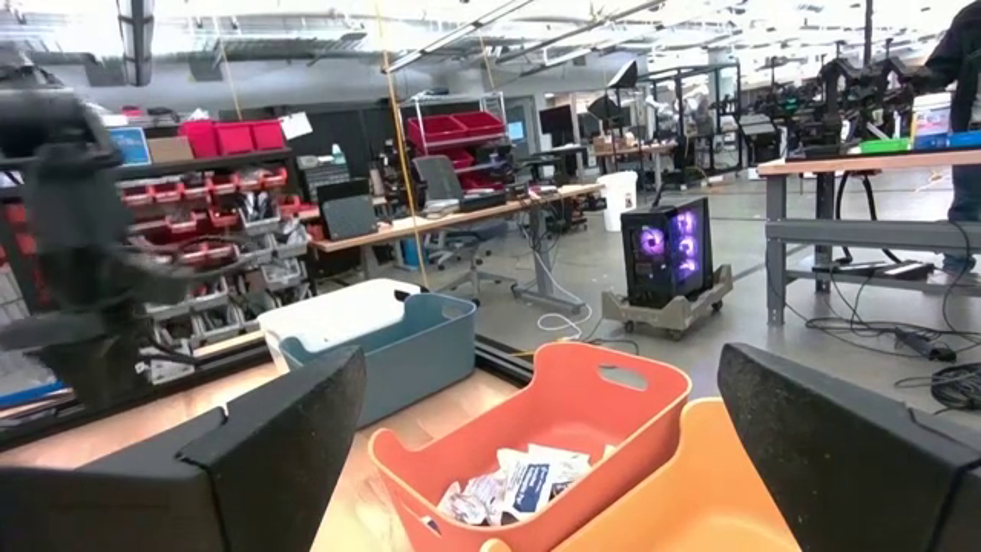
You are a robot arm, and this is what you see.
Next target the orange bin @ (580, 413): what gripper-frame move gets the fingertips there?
Right by 6.7 centimeters; down by 21.1 centimeters; forward by 27.4 centimeters.
